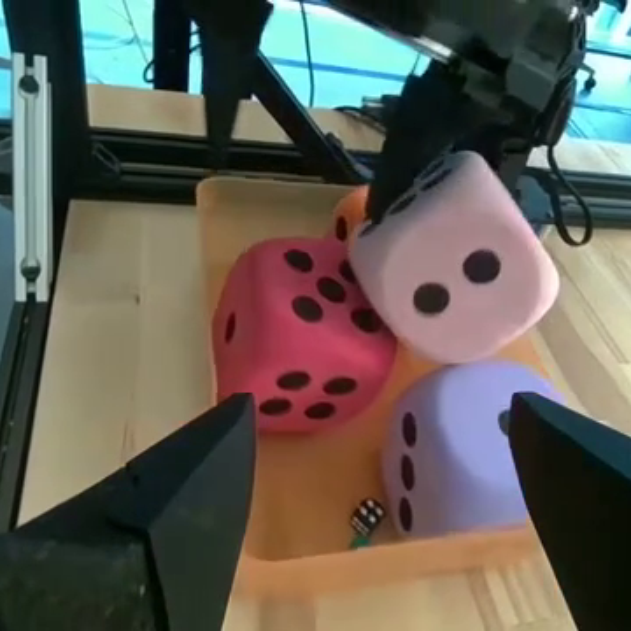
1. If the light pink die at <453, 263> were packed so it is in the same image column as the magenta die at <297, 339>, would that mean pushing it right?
No
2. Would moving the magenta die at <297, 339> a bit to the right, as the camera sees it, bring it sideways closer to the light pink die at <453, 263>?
Yes
